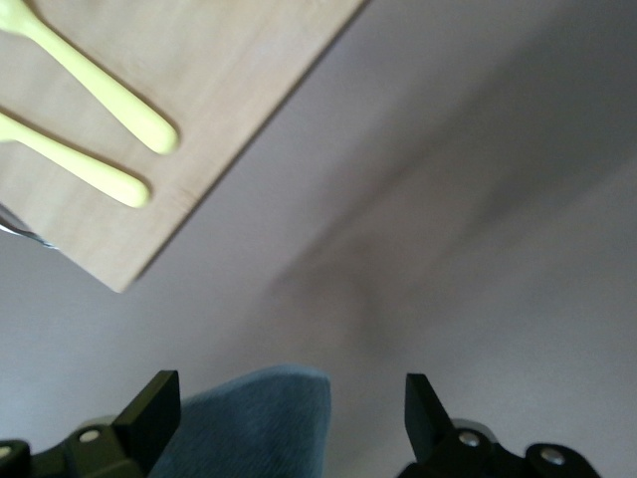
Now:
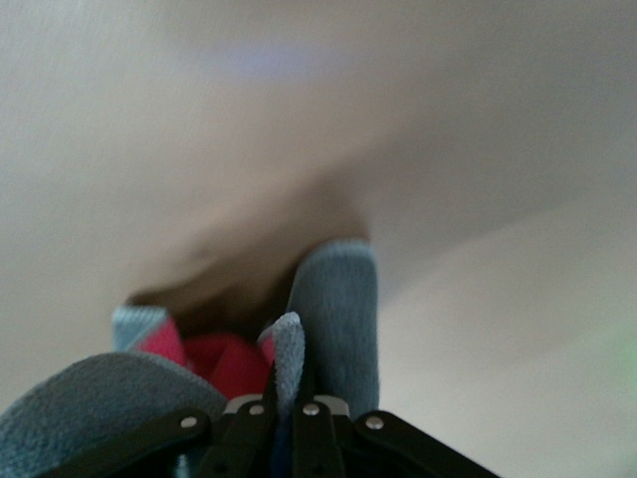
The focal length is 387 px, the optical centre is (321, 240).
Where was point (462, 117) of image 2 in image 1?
[558, 205]
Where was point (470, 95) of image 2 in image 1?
[559, 192]
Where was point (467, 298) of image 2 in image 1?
[610, 324]
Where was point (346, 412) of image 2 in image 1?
on the gripper
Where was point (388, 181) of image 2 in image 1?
[519, 253]
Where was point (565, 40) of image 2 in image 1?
[614, 148]
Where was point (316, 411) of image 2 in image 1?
on the gripper
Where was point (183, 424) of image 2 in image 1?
on the gripper
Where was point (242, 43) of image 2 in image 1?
[419, 201]
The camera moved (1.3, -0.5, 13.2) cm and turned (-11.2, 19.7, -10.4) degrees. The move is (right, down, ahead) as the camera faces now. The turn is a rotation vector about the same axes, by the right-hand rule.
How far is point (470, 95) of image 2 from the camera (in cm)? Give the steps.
In image 1: (559, 192)
Lens distortion: small
Without the rotation = (559, 192) rotated by (11.2, -19.7, 10.4) degrees = (418, 153)
Parallax in y = 153 - 95 = 58 px
Pixels from centre = 153 - 240 = -87 px
Depth = (focal length * move down - pixels from centre * move ahead) / parallax = (387 * (-0.5) - (-87) * 13.2) / 58 = (-193.5 - (-1148.4)) / 58 = 954.9 / 58 = 16.5 cm
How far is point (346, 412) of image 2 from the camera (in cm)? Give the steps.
In image 1: it moves with the camera, so can't triangulate
Depth by eye ~ 12.2 cm
